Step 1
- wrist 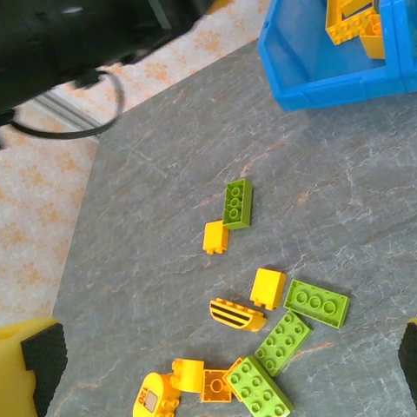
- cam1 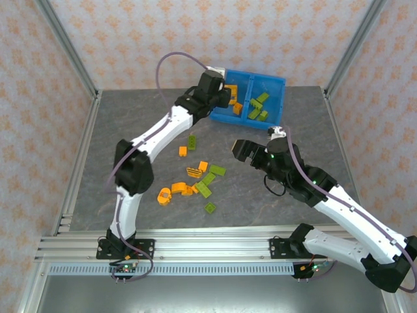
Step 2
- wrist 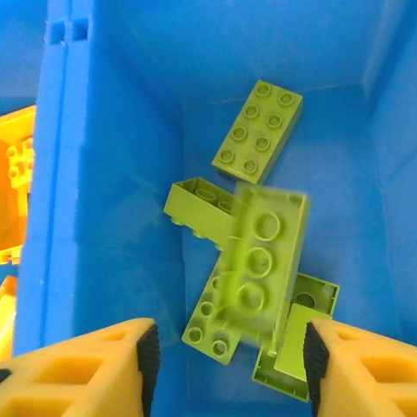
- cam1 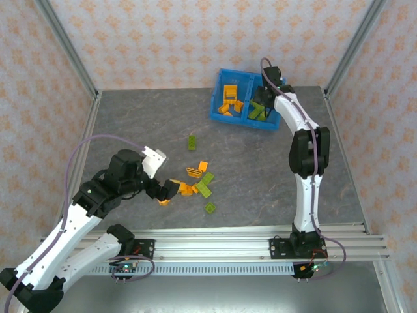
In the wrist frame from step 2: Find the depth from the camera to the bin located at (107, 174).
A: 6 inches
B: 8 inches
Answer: A
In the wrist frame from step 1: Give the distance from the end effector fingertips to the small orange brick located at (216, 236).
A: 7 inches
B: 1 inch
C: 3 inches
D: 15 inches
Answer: D
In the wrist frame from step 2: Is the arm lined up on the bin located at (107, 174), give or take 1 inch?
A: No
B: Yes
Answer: A
